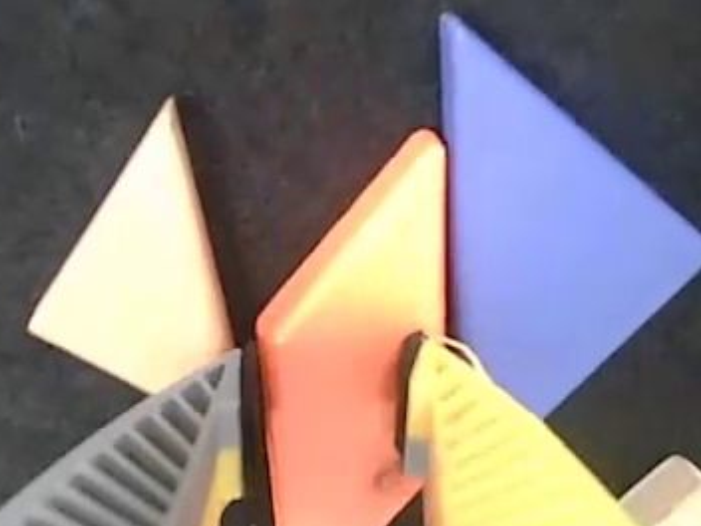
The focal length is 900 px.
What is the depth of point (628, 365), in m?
0.13
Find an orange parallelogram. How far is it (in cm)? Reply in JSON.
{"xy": [351, 315], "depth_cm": 11.4}
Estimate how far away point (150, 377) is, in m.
0.12
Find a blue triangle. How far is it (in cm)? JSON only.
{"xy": [550, 244], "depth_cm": 11.3}
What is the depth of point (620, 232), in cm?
11.2
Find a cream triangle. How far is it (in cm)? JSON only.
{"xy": [140, 273], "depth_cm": 11.8}
